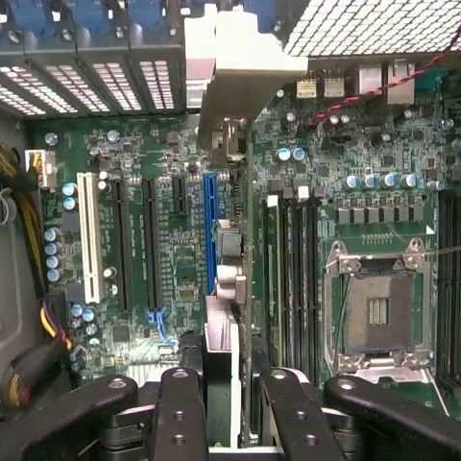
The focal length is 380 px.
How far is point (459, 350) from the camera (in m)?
0.272
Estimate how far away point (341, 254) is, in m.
0.264
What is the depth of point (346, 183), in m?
0.255
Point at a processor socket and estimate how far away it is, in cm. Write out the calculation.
Location: (375, 307)
Edge pixels: (324, 312), (430, 309)
Span in pixels = sqrt((430 - 324)^2 + (312 - 309)^2) = 106 px
True span: about 7.7 cm
Depth = focal length * true span / span in pixels = 380 * 7.7 / 106 = 27.6 cm
